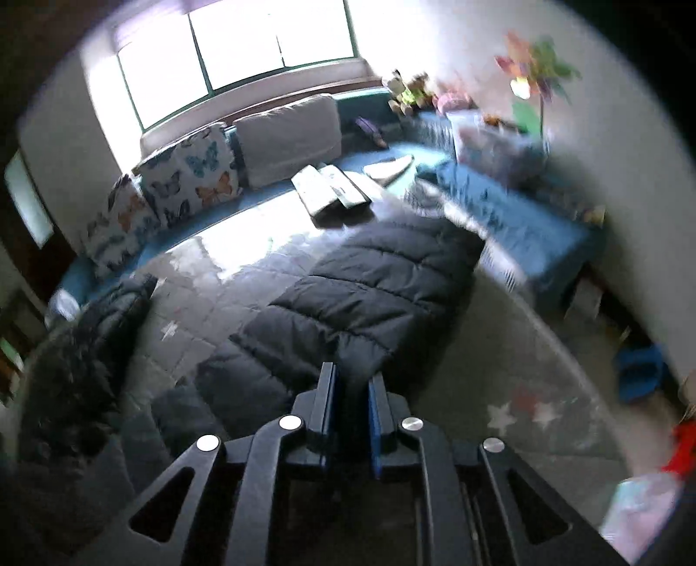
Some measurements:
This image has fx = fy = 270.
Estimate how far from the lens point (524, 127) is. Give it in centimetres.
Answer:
67.9 cm
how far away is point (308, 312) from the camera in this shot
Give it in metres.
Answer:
0.157 m
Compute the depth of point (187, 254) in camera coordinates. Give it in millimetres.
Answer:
368 mm
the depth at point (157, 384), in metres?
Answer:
0.206 m
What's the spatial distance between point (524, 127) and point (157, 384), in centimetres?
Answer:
120.7 cm
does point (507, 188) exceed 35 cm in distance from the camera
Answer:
yes
